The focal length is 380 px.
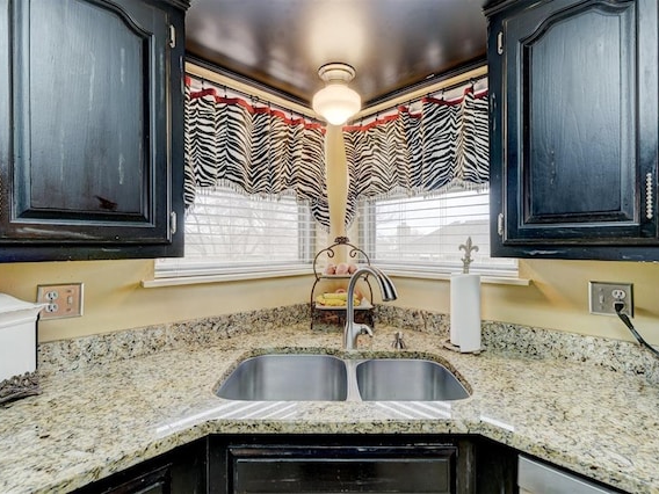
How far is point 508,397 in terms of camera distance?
3.41 feet

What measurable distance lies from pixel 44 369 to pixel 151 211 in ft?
2.04

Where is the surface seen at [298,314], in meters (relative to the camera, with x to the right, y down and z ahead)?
(-0.16, 0.36, 1.99)

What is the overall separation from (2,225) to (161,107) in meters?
0.54

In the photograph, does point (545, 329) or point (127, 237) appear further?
point (545, 329)

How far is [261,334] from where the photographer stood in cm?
178

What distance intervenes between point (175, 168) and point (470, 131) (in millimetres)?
1178

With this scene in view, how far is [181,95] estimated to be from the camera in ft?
4.09

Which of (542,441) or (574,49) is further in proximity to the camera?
(574,49)

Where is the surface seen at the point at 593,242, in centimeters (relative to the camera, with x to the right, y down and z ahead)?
(73, -1, 102)

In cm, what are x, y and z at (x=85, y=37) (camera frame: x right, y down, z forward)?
(-66, -57, 104)

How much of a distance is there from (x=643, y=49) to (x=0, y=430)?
5.91ft

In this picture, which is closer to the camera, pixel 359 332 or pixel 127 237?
pixel 127 237

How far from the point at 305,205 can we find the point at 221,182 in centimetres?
55

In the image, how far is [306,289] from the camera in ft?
6.76

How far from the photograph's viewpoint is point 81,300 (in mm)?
1315

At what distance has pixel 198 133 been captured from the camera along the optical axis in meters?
1.59

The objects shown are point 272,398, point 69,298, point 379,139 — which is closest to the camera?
point 69,298

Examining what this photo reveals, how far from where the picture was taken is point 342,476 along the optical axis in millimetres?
961

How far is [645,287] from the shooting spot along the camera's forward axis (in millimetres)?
1199

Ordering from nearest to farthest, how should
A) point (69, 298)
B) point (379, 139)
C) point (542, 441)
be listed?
point (542, 441) < point (69, 298) < point (379, 139)

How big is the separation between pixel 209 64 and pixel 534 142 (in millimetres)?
1353

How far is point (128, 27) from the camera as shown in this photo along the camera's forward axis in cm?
112
